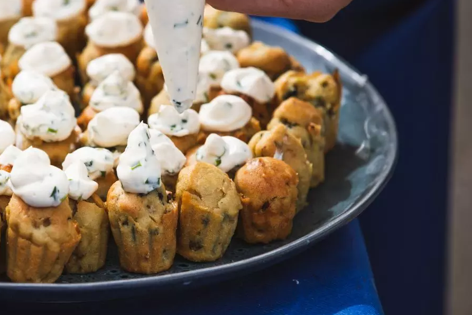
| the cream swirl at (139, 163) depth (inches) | 17.4 |
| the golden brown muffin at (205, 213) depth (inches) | 17.9 |
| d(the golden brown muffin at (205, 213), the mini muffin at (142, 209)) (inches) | 1.0 |
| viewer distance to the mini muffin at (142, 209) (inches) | 17.5 |
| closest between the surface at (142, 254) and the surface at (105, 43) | surface at (142, 254) |
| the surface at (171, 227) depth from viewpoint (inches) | 17.7 |
